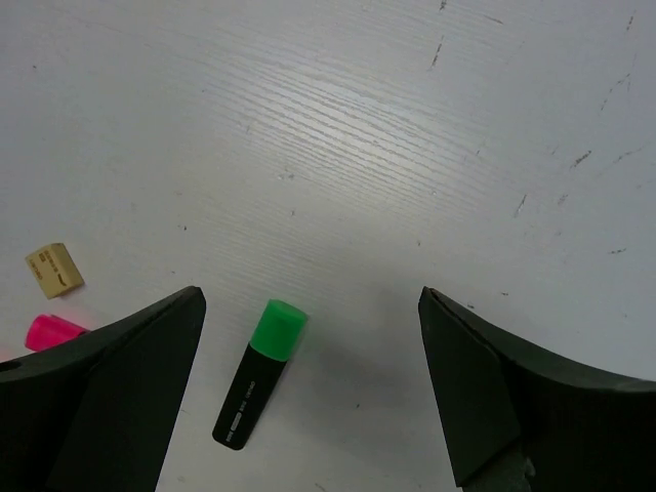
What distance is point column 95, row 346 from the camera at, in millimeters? Close to 87 millimeters.
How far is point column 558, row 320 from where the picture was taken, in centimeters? It's roughly 25 centimeters from the lens.
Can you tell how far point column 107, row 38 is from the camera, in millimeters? Roughly 259 millimeters.
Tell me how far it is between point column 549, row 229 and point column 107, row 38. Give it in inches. Approximately 12 inches.
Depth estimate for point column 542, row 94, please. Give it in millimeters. Maybe 237 millimeters.
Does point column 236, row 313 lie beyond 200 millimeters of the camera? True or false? True
